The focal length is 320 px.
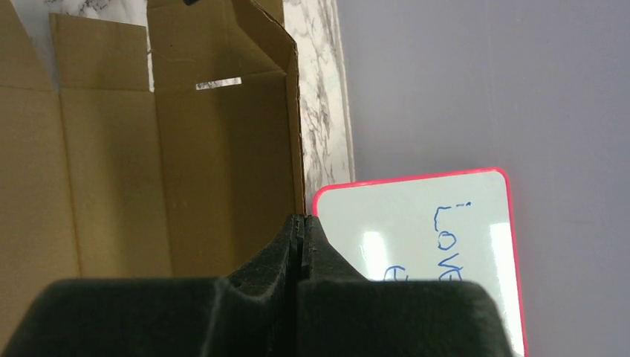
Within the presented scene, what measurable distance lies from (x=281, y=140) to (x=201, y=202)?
0.071 meters

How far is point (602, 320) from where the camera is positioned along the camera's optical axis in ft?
1.480

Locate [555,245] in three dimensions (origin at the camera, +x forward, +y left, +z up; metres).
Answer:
(0.469, -0.351, -0.096)

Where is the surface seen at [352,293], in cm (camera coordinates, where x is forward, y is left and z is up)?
(3.2, -0.4, -1.1)

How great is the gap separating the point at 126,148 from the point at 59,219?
0.180 feet

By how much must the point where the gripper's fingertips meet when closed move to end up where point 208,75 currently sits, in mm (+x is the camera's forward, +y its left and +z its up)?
(51, 62, 84)

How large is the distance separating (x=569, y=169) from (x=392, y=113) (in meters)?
0.272

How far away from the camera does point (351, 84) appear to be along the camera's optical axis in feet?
1.958

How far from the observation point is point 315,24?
495 mm

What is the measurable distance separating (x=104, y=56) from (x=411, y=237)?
15.14 inches

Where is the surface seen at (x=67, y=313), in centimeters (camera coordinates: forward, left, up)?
(3.1, 2.4, -1.3)

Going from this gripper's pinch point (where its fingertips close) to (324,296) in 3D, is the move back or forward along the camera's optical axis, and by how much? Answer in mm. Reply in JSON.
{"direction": "back", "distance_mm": 117}

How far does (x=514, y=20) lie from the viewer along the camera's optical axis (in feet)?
1.527

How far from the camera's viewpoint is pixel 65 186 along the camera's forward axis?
0.187 meters

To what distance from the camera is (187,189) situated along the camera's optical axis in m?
0.213

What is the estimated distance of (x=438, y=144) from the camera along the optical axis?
0.533m

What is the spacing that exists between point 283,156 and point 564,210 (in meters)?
0.469

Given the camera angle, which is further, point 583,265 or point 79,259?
point 583,265

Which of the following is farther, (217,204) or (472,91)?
(472,91)

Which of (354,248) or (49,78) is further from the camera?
(354,248)

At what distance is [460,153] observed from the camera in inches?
20.43

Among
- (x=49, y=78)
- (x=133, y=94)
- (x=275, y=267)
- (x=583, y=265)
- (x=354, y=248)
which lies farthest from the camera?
(x=583, y=265)

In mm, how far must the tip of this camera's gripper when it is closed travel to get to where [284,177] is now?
44

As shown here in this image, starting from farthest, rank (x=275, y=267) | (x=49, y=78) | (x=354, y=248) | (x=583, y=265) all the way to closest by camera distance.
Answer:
(x=583, y=265)
(x=354, y=248)
(x=49, y=78)
(x=275, y=267)

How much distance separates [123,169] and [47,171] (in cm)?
3.8

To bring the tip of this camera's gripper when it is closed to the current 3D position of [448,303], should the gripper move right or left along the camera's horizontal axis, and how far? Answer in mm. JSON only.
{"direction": "right", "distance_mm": 18}

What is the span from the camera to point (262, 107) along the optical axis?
0.620 feet
